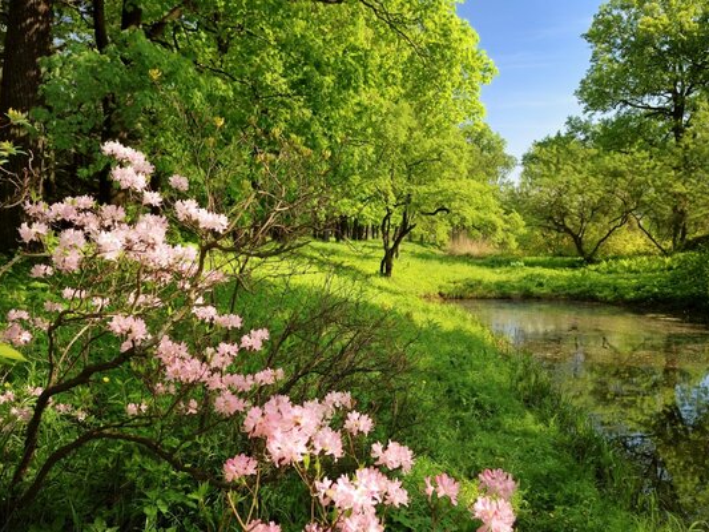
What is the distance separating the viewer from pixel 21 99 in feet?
27.8

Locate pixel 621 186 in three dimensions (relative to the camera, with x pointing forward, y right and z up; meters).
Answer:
(26.44, 13.94, 4.12)

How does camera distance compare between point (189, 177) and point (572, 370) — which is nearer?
point (189, 177)

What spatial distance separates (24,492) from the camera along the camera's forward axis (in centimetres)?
306

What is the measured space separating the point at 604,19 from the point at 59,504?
121 feet

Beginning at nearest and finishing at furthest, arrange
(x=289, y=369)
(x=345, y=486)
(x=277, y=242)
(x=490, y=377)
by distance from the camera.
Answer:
(x=345, y=486)
(x=277, y=242)
(x=289, y=369)
(x=490, y=377)

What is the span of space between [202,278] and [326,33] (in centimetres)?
1100

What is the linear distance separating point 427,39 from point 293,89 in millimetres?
4113

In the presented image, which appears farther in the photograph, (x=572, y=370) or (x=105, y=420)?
(x=572, y=370)

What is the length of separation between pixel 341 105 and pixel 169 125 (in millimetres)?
3242

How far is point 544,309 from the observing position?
18.8m

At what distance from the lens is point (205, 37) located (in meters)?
11.0

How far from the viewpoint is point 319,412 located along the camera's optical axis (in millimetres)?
2124

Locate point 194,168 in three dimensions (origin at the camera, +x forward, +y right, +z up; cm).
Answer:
(720, -221, 135)

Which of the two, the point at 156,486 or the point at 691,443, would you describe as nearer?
the point at 156,486

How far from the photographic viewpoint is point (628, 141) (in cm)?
3206

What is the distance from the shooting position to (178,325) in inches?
178

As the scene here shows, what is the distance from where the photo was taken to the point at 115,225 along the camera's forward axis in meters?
2.96

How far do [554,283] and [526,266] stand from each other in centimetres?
635

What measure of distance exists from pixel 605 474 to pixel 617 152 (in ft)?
102

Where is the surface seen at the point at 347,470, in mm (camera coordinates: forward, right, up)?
(3593, -45, -1423)

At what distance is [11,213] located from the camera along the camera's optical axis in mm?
8850

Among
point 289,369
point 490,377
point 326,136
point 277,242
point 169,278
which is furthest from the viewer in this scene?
point 326,136
